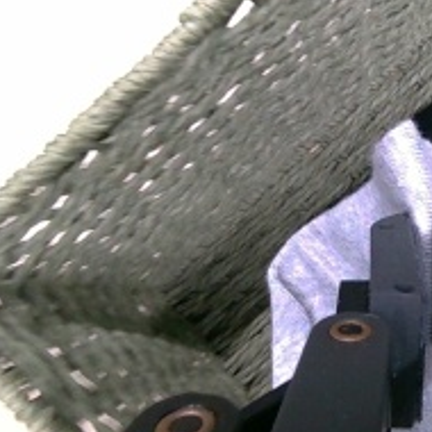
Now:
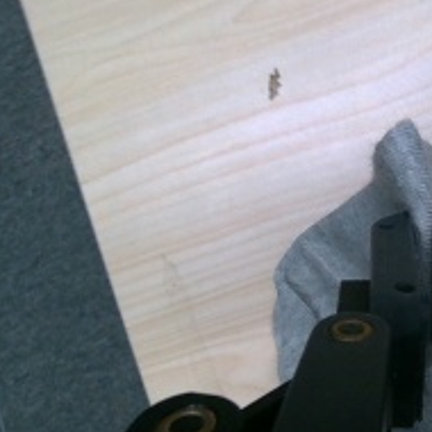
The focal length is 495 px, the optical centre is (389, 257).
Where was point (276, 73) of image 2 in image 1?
out of view
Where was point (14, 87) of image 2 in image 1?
out of view
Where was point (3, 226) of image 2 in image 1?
out of view
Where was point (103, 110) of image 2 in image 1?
out of view
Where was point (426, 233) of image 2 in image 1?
moved
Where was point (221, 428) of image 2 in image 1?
on the gripper
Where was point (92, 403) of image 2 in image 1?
out of view
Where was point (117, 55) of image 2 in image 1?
out of view
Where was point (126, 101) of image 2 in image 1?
out of view
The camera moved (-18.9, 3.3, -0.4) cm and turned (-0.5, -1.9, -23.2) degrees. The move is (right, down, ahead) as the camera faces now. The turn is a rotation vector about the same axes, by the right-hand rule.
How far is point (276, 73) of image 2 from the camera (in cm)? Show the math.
Match in image 1: out of view, so can't triangulate
Depth by eye ≈ 25.1 cm
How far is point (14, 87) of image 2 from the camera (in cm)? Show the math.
Match in image 1: out of view, so can't triangulate
Depth by eye ≈ 93.8 cm
